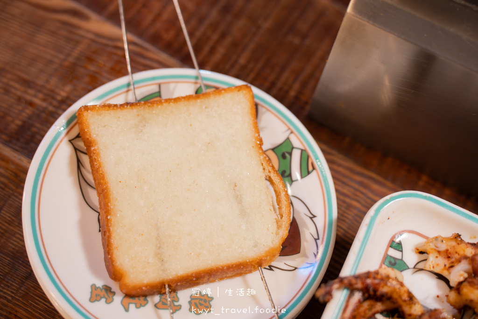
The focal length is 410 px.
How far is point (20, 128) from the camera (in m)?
0.262
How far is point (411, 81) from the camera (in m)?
0.225
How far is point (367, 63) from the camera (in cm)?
23.0
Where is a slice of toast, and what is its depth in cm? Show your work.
Pixel: (184, 190)
Edges: (123, 104), (241, 273)
Size in the image = √((241 - 123)² + (273 - 104)²) = 206 px
Actual size ≈ 11.4 cm
Distance = focal length × actual size / size in the image = 410 × 11.4 / 206 = 22.7 cm
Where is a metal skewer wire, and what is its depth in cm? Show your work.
Pixel: (203, 88)
Edges: (175, 0), (277, 318)
Size in the image = √((277 - 175)² + (318 - 0)²) = 334 px
Actual size ≈ 21.5 cm
Distance = focal length × actual size / size in the image = 410 × 21.5 / 334 = 26.4 cm
